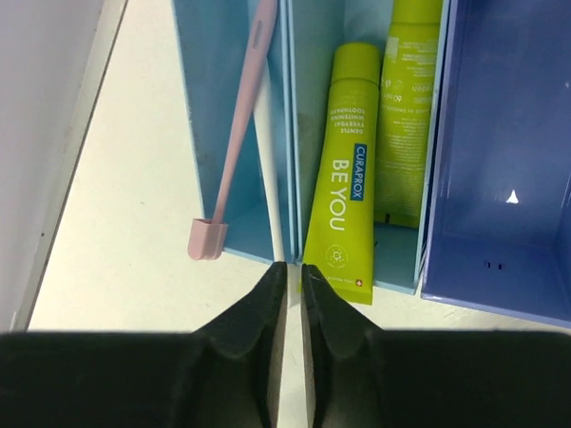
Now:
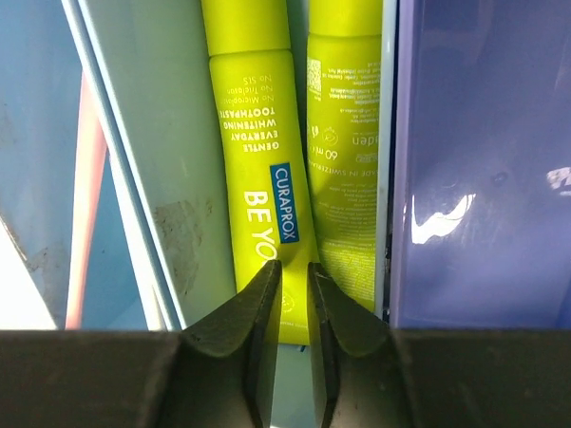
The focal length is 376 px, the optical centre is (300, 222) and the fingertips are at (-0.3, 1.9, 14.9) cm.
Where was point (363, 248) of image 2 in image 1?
[410, 168]
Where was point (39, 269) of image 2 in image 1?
[202, 165]
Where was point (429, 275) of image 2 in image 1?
[460, 198]
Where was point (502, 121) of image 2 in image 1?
[518, 82]
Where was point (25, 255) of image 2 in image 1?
[198, 153]
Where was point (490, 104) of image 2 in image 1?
[511, 69]
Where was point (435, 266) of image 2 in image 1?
[465, 191]
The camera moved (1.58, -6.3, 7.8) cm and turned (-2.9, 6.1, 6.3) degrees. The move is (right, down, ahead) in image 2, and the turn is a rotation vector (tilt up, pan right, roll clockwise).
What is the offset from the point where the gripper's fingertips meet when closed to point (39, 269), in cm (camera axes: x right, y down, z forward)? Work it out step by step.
Same point in image 1: (202, 165)
Lens distortion: small
With the camera's turn undone = (202, 165) rotated by (2.9, -6.1, -6.3) degrees = (150, 157)
Parallax in y = 157 − 269 = -112 px
Pixels from centre = 157 − 222 = -65 px
Depth = (focal length × move down − pixels from centre × move ahead) / parallax = (376 × (-6.3) − (-65) × 7.8) / (-112) = (-2368.8 − (-507)) / (-112) = -1861.8 / (-112) = 16.6 cm
Right of the camera ≈ -11.7 cm
Down from the camera ≈ 2.1 cm
From the fingertips = (right, down, depth) − fingertips = (-11.7, 2.1, 16.6) − (-0.3, 1.9, 14.9) = (-11.4, 0.2, 1.7) cm
Would the fingertips close on that exact spot? no
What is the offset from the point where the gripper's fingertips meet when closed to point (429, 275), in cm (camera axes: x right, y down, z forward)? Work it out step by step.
Same point in image 1: (460, 198)
Lens distortion: small
With the camera's turn undone = (460, 198) rotated by (2.9, -6.1, -6.3) degrees = (411, 165)
Parallax in y = 165 − 275 = -110 px
Pixels from centre = 165 − 222 = -57 px
Depth = (focal length × move down − pixels from centre × move ahead) / parallax = (376 × (-6.3) − (-57) × 7.8) / (-110) = (-2368.8 − (-444.6)) / (-110) = -1924.2 / (-110) = 17.5 cm
Right of the camera = (x − centre x) × depth / focal length = (429 − 300) × 17.5 / 376 = 6.0 cm
Down from the camera = (y − centre y) × depth / focal length = (275 − 222) × 17.5 / 376 = 2.5 cm
From the fingertips = (right, down, depth) − fingertips = (6.0, 2.5, 17.5) − (-0.3, 1.9, 14.9) = (6.3, 0.6, 2.6) cm
Would the fingertips close on that exact spot? no
